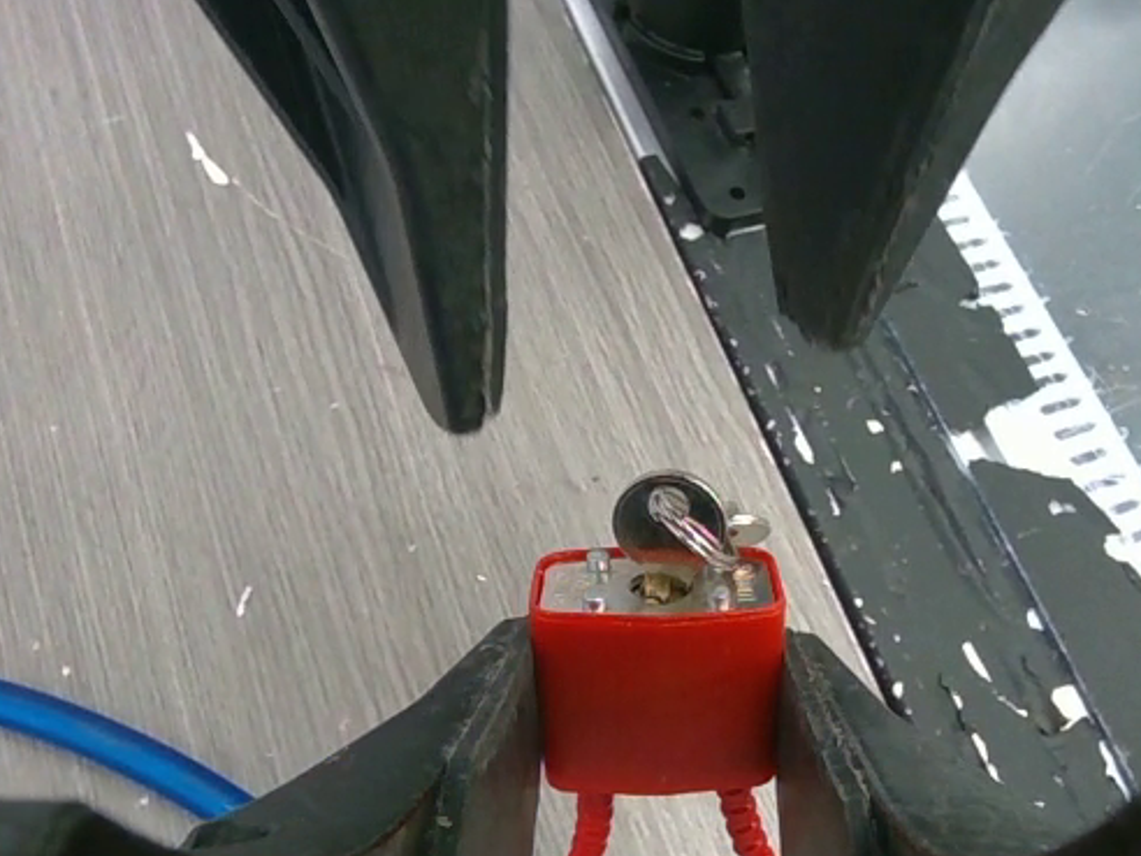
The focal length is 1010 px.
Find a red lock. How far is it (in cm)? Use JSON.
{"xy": [659, 664], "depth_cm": 12.9}
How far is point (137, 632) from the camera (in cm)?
29.1
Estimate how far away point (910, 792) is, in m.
0.084
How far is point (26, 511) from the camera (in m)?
0.299
